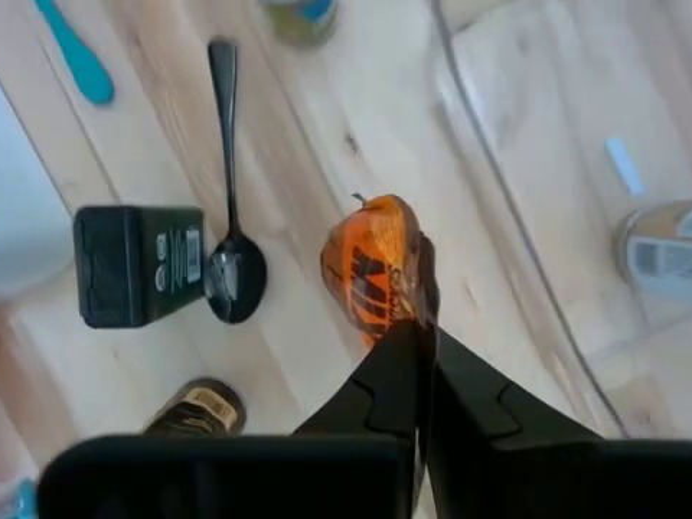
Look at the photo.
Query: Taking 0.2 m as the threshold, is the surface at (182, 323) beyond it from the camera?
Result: Yep.
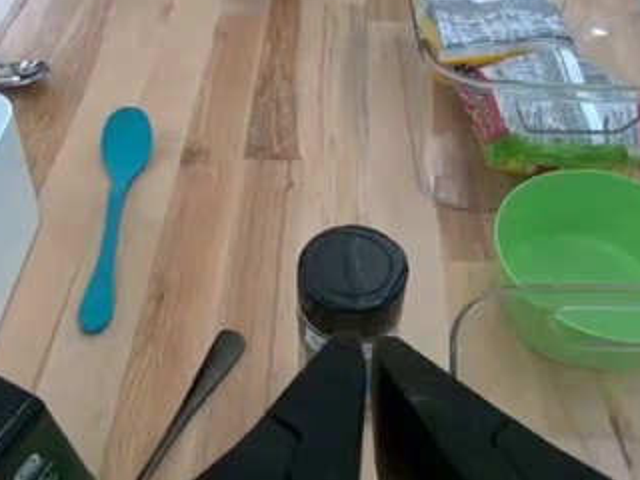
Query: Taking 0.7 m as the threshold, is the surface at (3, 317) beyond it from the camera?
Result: Nope.
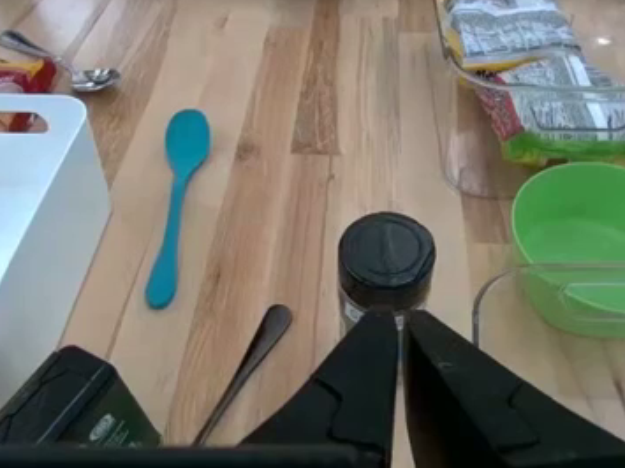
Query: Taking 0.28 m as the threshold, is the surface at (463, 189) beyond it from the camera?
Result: Yep.
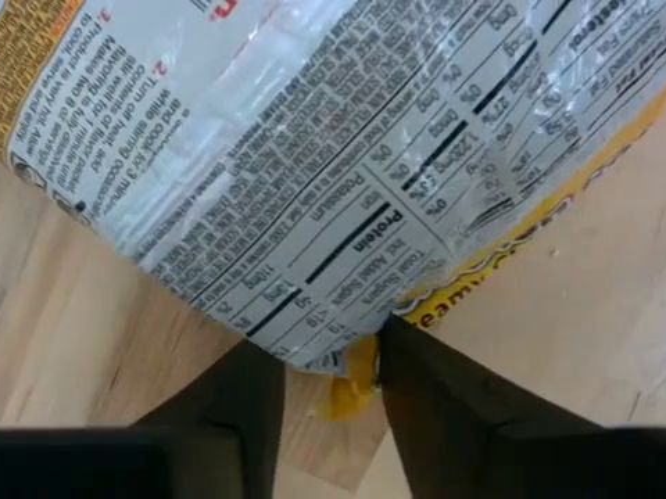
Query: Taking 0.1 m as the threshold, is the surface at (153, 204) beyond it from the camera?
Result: Nope.
